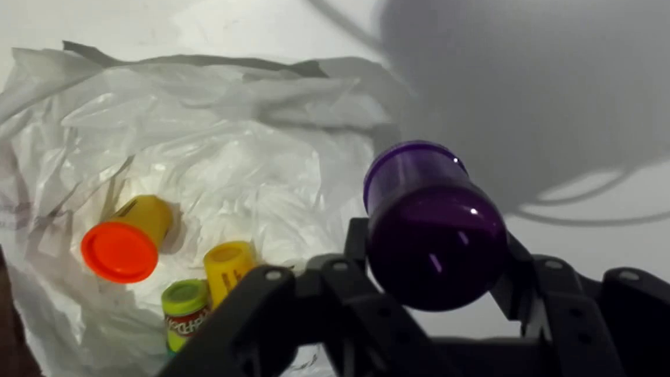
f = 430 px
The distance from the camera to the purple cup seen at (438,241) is 0.13 m.
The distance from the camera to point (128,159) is 0.31 m.
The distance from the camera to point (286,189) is 0.33 m.
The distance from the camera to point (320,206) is 0.30 m.
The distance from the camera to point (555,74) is 0.29 m.
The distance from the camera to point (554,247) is 0.36 m.
